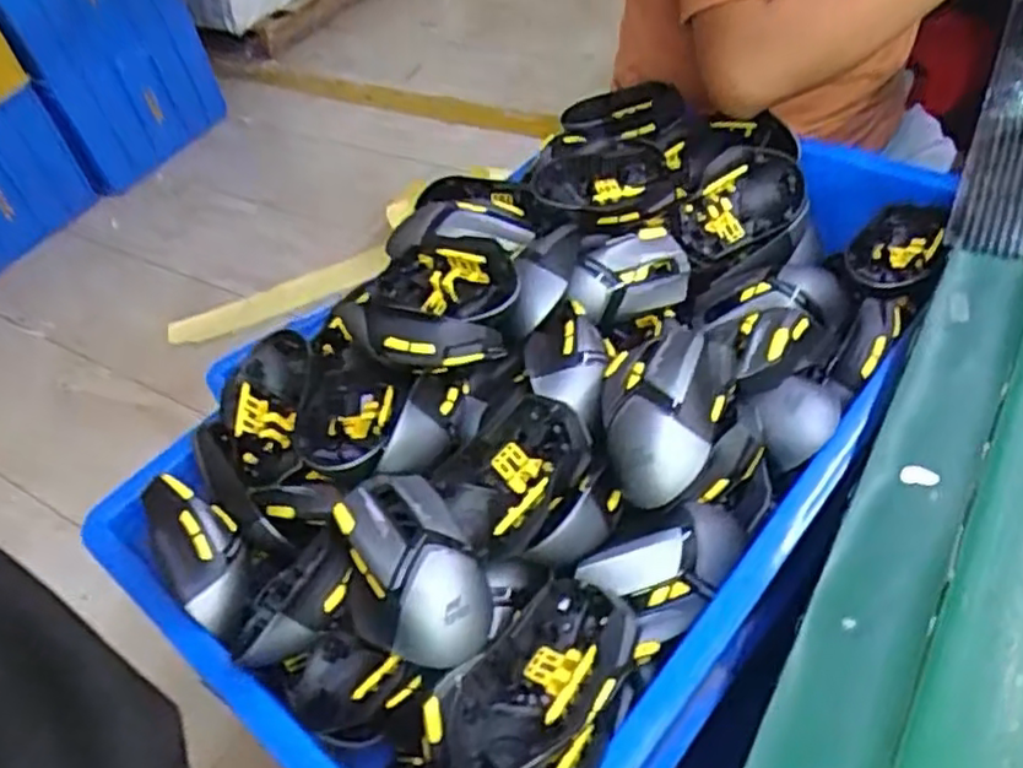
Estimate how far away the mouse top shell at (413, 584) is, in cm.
45.5
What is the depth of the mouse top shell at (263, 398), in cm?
58.4
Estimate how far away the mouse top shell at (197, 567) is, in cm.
51.4
